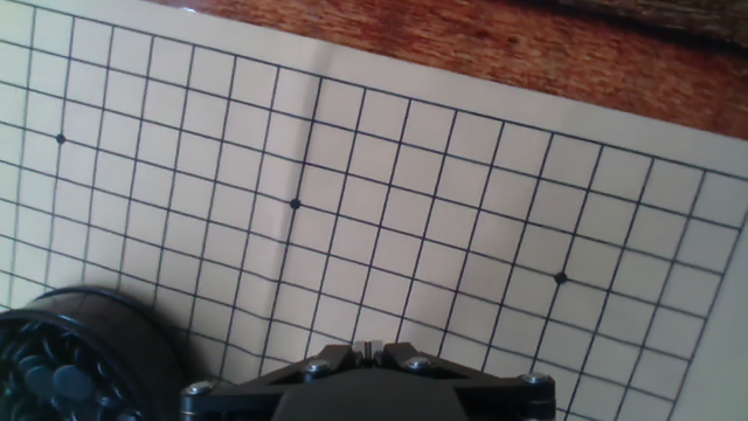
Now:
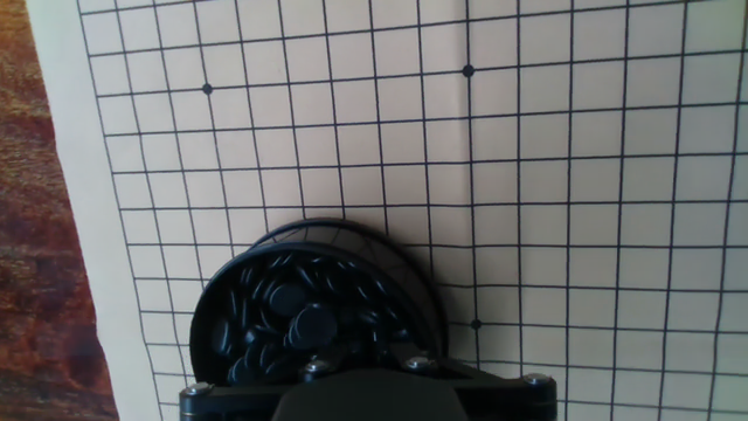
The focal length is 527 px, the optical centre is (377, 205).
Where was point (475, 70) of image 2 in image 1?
[301, 205]
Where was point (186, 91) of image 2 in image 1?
[41, 134]
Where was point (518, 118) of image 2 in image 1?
[327, 258]
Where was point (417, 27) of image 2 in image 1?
[261, 152]
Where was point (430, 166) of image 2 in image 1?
[244, 273]
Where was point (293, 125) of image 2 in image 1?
[131, 198]
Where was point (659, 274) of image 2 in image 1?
out of view
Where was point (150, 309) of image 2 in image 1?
out of view
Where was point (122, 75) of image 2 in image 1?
out of view
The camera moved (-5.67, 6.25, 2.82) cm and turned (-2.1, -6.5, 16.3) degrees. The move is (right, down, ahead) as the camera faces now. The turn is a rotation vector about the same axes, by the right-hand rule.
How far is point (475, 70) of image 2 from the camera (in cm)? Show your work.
Match in image 1: (301, 205)
Lens distortion: small
With the camera's turn undone = (301, 205) rotated by (2.1, 6.5, -16.3) degrees = (361, 199)
Disparity in y = 199 - 70 = 129 px
Pixels from centre = 199 - 205 = -6 px
Depth = (focal length * move down - pixels from centre * move ahead) / disparity = (527 * 6.25 - (-6) * 2.82) / 129 = (3293.75 - (-16.92)) / 129 = 3310.67 / 129 = 25.7 cm
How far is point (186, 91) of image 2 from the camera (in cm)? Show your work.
Match in image 1: (41, 134)
Lens distortion: small
With the camera's turn undone = (41, 134) rotated by (2.1, 6.5, -16.3) degrees = (110, 203)
Disparity in y = 203 - 91 = 112 px
Pixels from centre = 203 - 205 = -2 px
Depth = (focal length * move down - pixels from centre * move ahead) / disparity = (527 * 6.25 - (-2) * 2.82) / 112 = (3293.75 - (-5.64)) / 112 = 3299.39 / 112 = 29.5 cm
